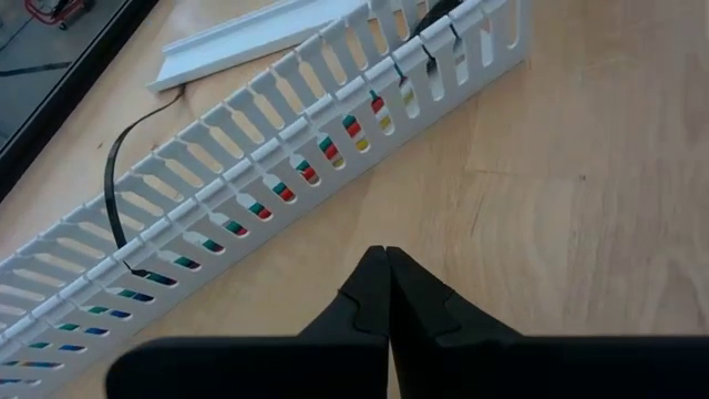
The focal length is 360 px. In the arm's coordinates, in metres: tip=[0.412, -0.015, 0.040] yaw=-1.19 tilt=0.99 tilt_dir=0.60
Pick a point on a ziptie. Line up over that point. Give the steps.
Ziptie: pixel (110, 188)
Spot straight below the gripper: (415, 305)
Gap right in the picture: about -0.134 m
Gap up in the picture: about 0.057 m
Picture right, in the arm's axes = (cos(yaw), sin(yaw)) = (cos(-1.19), sin(-1.19)) = (0.372, -0.928)
Picture up, in the arm's axes = (-sin(yaw), cos(yaw)) = (0.928, 0.372)
Move = gap right * picture right + gap up * picture up = -0.134 * (0.372, -0.928) + 0.057 * (0.928, 0.372) = (0.003, 0.146) m
Goal = tip + move = (0.412, -0.015) + (0.003, 0.146) = (0.415, 0.131) m
Length of the move = sqrt(0.003^2 + 0.146^2) = 0.146 m
Lined up before the move (within 0.02 m)? 0.146 >= 0.02, so no
